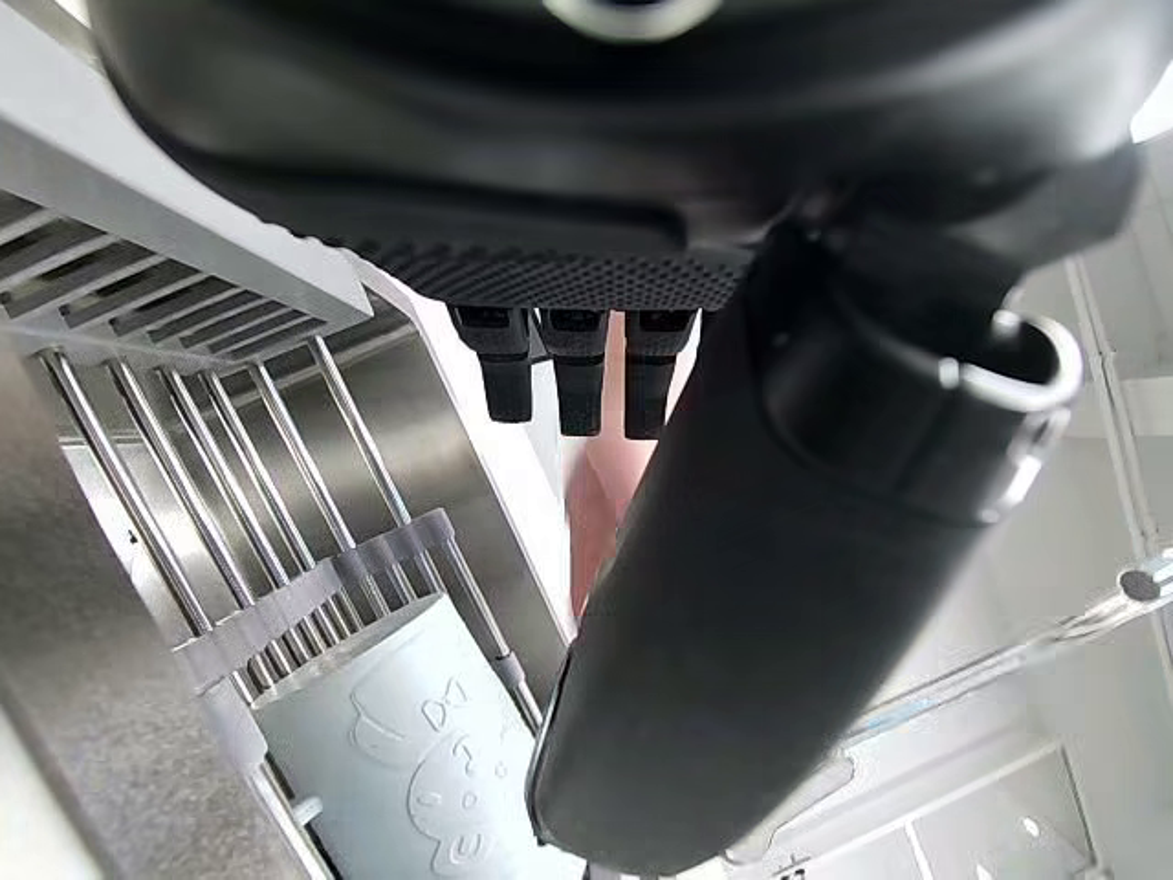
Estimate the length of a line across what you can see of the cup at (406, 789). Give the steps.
Actual span ≈ 8.0 cm
Edge pixels: (321, 840), (521, 722)
Span in the image = √((521 − 321)² + (840 − 722)²) = 232 px
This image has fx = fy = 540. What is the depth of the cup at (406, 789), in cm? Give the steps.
Distance from the camera = focal length × actual span / span in the image = 540 × 8.0 / 232 = 18.6 cm
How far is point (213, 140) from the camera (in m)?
0.044
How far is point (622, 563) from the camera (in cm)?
6.4
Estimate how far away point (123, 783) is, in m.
0.083
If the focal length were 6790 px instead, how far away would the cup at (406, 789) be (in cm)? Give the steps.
Distance from the camera = focal length × actual span / span in the image = 6790 × 8.0 / 232 = 234.1 cm
